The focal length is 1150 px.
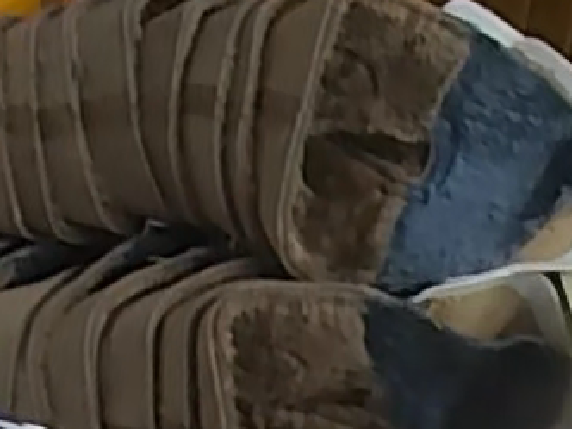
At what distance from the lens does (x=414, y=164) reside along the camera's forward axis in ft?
2.485

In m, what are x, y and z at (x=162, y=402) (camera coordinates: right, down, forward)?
(-0.074, 0.114, 0.710)

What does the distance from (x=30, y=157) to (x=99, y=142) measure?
5.1 cm

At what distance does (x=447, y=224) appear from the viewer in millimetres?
739

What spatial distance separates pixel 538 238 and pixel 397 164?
112mm

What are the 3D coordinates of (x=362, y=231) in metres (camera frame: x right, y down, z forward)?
(0.050, 0.011, 0.748)

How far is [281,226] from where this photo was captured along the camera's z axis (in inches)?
28.87

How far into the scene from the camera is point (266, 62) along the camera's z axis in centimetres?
73.7

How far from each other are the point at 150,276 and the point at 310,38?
18.8 cm

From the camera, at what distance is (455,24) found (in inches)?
28.35

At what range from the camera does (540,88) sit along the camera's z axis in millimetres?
727

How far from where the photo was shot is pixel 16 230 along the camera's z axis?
0.822 meters

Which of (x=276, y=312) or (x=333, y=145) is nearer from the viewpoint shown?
(x=276, y=312)

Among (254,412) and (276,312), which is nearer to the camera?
(276,312)

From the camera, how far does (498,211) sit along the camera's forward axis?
739 millimetres

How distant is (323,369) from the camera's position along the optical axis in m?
0.725

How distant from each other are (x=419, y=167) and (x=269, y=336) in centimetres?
15.0

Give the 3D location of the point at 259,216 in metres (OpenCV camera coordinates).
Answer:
(-0.017, 0.001, 0.746)

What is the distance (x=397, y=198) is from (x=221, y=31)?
0.528 feet

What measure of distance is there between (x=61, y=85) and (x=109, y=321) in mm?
168
